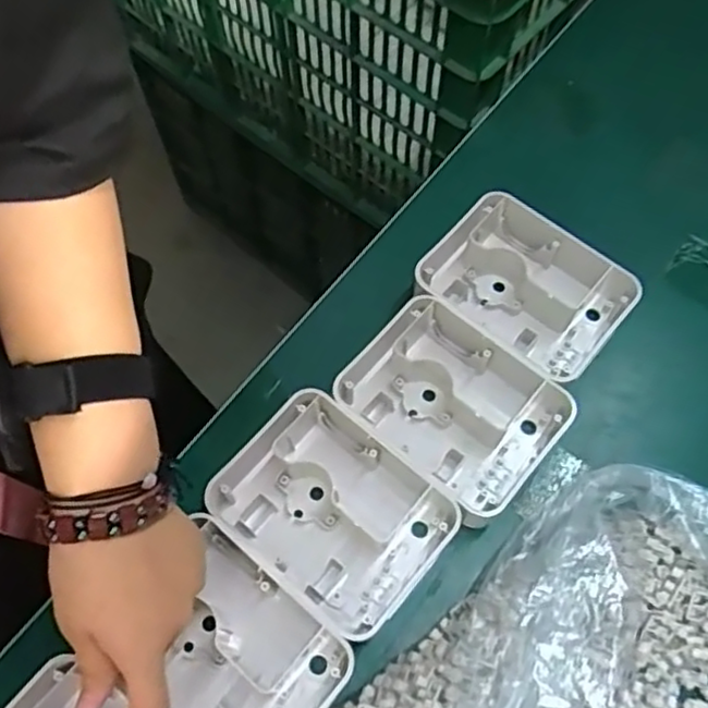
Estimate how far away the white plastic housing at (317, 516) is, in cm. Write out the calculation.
Edge pixels: (253, 436), (418, 583)
Actual span ≈ 13.3 cm
Apparent span = √((418 - 253)² + (583 - 436)²) = 221 px
Focal length ≈ 710 px
Depth = focal length × actual span / apparent span = 710 × 13.3 / 221 = 42.7 cm
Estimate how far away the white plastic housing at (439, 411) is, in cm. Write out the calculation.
Edge pixels: (379, 332), (530, 475)
Actual span ≈ 13.4 cm
Apparent span = √((530 - 379)² + (475 - 332)²) = 208 px
Depth = focal length × actual span / apparent span = 710 × 13.4 / 208 = 45.7 cm
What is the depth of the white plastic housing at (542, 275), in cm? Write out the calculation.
Edge pixels: (449, 230), (609, 338)
Actual span ≈ 13.3 cm
Apparent span = √((609 - 449)² + (338 - 230)²) = 193 px
Depth = focal length × actual span / apparent span = 710 × 13.3 / 193 = 48.9 cm
